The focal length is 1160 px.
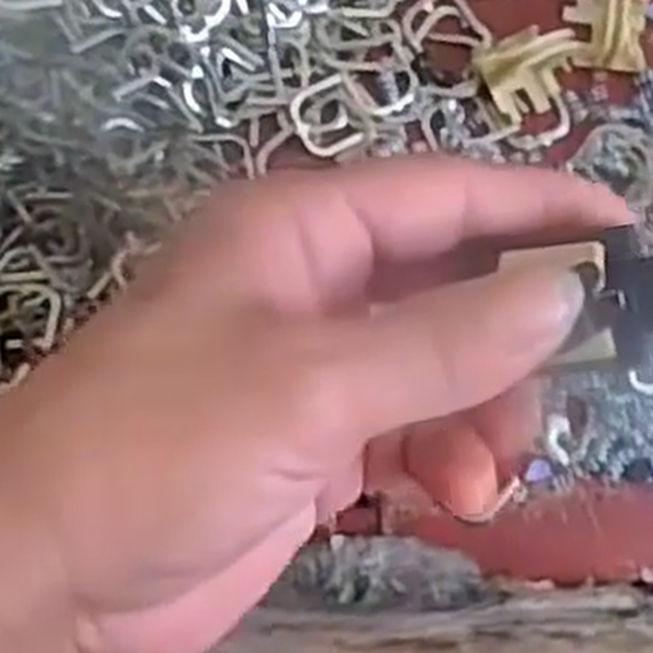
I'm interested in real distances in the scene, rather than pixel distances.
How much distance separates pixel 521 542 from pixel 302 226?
12.0cm

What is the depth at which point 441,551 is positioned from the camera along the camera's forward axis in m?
0.280

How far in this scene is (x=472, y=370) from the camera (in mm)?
188

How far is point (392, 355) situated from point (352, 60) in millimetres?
136

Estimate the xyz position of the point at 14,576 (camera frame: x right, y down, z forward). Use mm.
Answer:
(-44, 35, 174)

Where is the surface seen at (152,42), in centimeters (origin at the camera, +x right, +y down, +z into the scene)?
(-4.3, -7.0, 28.0)

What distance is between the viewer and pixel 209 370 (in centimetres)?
17.5

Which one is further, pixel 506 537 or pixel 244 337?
pixel 506 537

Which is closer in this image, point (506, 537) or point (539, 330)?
point (539, 330)

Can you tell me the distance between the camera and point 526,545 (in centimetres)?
28.1

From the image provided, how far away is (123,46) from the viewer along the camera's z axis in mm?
278

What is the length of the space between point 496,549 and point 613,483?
32 mm

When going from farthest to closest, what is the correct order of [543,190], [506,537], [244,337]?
[506,537] > [543,190] > [244,337]

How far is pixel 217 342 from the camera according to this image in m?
0.177

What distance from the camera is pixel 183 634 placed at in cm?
19.5

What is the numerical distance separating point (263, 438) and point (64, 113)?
0.131 metres

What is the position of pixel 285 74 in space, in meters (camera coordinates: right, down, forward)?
(-0.011, -0.065, 0.295)

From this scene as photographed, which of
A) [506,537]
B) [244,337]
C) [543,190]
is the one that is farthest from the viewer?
[506,537]

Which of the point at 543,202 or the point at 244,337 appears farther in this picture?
the point at 543,202

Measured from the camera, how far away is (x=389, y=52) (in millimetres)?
298

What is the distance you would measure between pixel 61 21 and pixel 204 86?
0.038 m

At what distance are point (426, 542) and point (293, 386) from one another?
0.385 feet

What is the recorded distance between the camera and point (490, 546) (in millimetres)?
281
